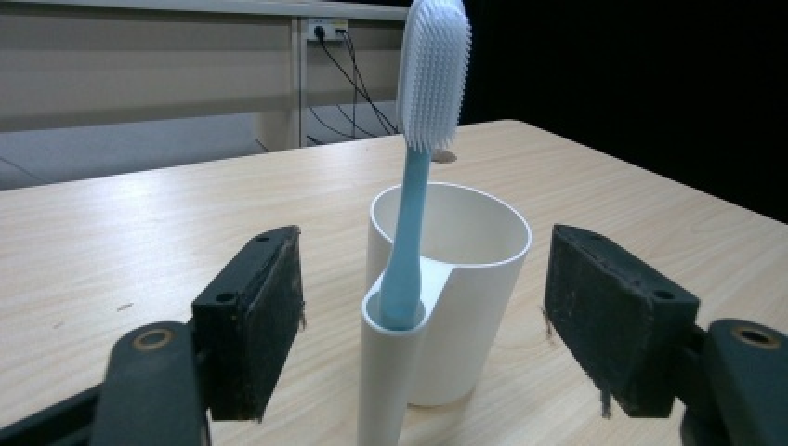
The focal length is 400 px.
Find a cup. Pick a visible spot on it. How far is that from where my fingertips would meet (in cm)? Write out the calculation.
Where the fingertips would meet: at (428, 249), depth ≈ 11.4 cm
Cup: at (463, 298), depth ≈ 16.5 cm
Forward = object depth - fingertip depth = 16.5 - 11.4 = 5.1 cm
Right of the fingertips ≈ 1.9 cm
Down from the fingertips ≈ 2.3 cm
Straight-line distance = sqrt(forward^2 + right^2 + down^2) = sqrt(5.1^2 + 1.9^2 + 2.3^2) = 5.9 cm
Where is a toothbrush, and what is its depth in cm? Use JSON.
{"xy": [435, 39], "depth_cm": 7.5}
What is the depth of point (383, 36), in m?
1.66
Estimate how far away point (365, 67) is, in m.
1.69
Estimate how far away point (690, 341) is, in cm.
6.7
